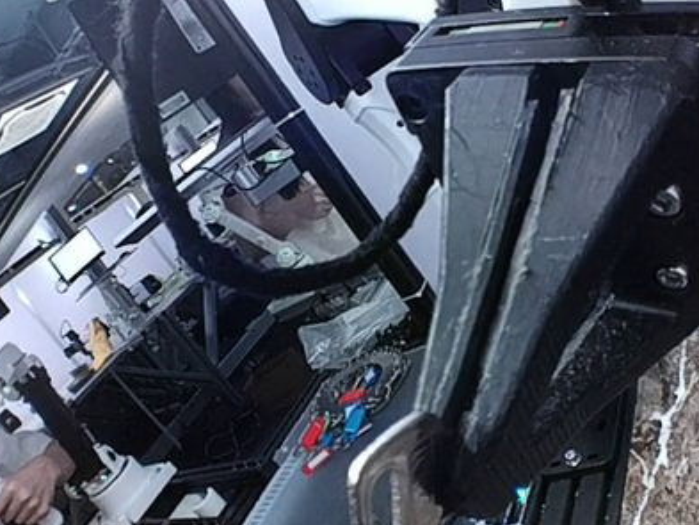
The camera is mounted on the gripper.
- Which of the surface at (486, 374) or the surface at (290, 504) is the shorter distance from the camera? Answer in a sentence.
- Of the surface at (290, 504) and the surface at (486, 374), the one nearer the lens is the surface at (486, 374).
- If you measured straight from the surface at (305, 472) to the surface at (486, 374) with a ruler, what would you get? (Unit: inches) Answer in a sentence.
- The surface at (305, 472) and the surface at (486, 374) sit about 27.5 inches from each other.
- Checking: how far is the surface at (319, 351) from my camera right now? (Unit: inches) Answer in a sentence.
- From where the picture was taken, the surface at (319, 351) is about 35.5 inches away.
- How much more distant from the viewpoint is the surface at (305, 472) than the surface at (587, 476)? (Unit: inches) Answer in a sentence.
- The surface at (305, 472) is farther from the camera than the surface at (587, 476) by 11.9 inches.
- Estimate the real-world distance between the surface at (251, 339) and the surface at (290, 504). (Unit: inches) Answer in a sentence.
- In the real scene, the surface at (251, 339) and the surface at (290, 504) are separated by 130.3 inches, point to point.
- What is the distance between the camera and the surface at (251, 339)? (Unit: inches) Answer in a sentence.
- The surface at (251, 339) sits 155.4 inches from the camera.
